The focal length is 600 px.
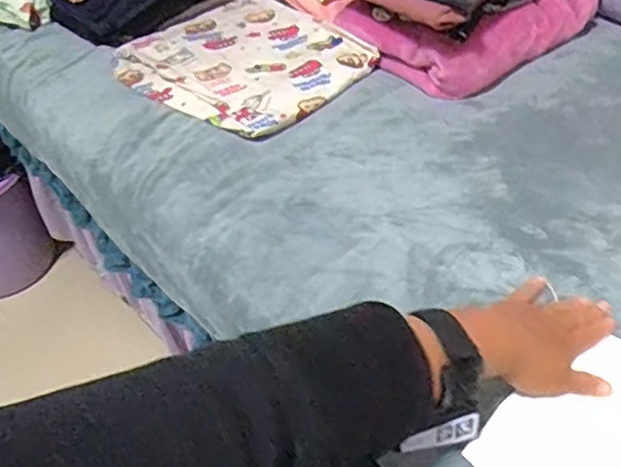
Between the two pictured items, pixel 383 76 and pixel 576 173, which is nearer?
pixel 576 173

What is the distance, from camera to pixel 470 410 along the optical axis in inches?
17.22

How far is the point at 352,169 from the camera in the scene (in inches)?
27.12

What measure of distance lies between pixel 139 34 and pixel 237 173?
1.243 feet

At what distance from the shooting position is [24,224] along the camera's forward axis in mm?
1220

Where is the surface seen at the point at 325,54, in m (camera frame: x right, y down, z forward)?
(0.021, -0.255, 0.839)

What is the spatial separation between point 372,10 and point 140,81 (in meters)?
0.340

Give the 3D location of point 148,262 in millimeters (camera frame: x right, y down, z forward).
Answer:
(-196, 35, 732)

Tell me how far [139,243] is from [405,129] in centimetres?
35.3

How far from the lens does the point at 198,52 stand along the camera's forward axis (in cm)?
87.7

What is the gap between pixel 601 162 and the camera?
26.11 inches

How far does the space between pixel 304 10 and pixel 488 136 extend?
0.368m

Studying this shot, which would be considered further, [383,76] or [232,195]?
[383,76]

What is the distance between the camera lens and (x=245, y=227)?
0.646 meters

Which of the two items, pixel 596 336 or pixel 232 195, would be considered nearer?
pixel 596 336

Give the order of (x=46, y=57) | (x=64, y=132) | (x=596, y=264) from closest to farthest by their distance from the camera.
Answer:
(x=596, y=264) → (x=64, y=132) → (x=46, y=57)

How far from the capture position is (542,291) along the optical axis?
0.545 m

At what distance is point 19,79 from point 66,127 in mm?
160

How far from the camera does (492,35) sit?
2.459 ft

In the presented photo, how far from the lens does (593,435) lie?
0.456m

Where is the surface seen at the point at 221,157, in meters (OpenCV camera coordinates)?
(-0.107, -0.092, 0.717)

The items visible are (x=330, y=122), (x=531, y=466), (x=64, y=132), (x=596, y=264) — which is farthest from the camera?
(x=64, y=132)

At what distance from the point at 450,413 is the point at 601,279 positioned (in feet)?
0.761
